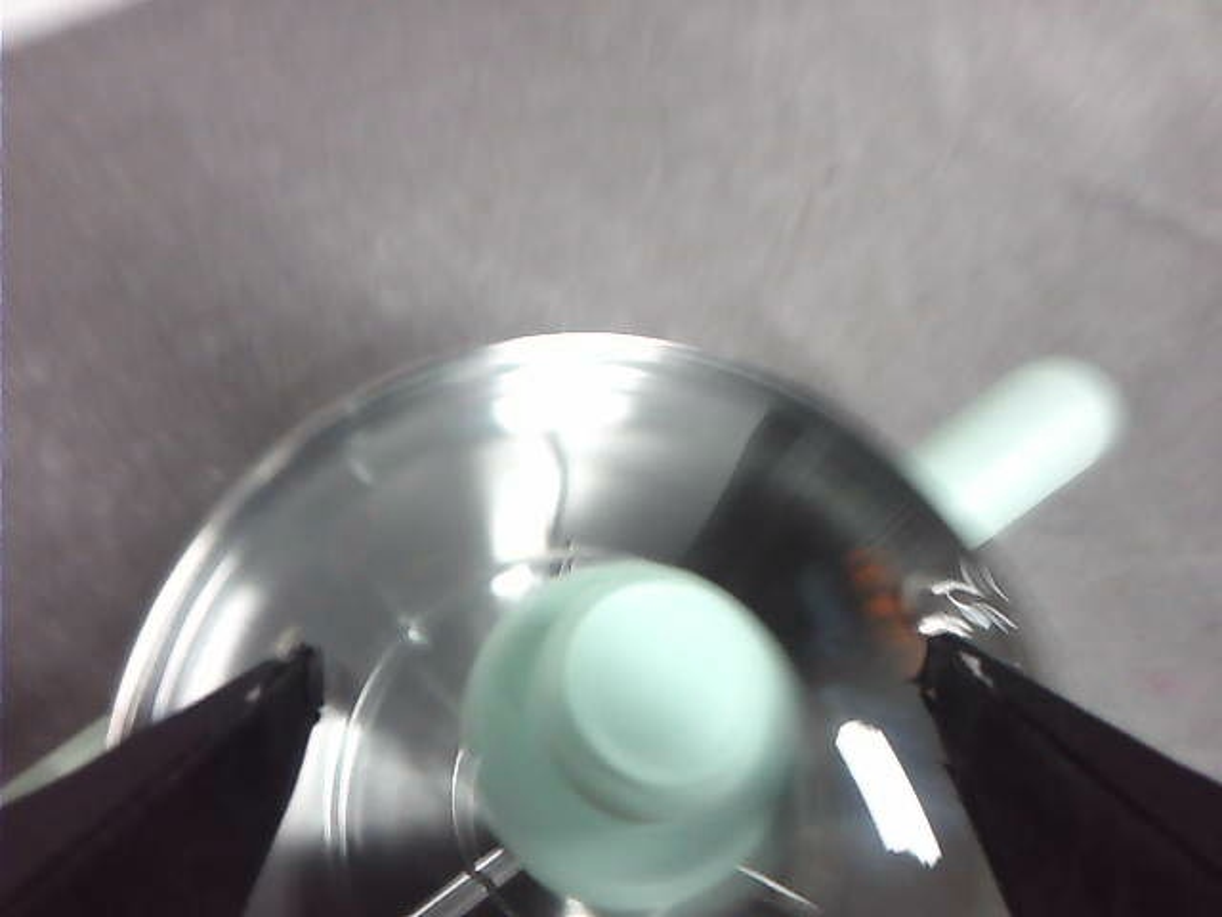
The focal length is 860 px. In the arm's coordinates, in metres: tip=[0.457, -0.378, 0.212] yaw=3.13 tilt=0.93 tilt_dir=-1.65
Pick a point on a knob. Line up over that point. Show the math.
Knob: at (632, 736)
Going straight down, the gripper lands at: (632, 668)
Gap right in the picture ≈ -0.001 m
Gap up in the picture ≈ -0.013 m
Picture right, in the arm's axes = (cos(yaw), sin(yaw)) = (cos(3.13), sin(3.13)) = (-1.000, 0.012)
Picture up, in the arm's axes = (-sin(yaw), cos(yaw)) = (-0.012, -1.000)
Move = gap right × picture right + gap up × picture up = -0.001 × (-1.000, 0.012) + (-0.013) × (-0.012, -1.000) = (0.001, 0.013) m
Target = tip + move = (0.457, -0.378) + (0.001, 0.013) = (0.458, -0.365) m
Distance to move = √(0.001² + 0.013²) = 0.013 m
Lined up to begin with (within 0.02 m)? 0.013 < 0.02, so yes
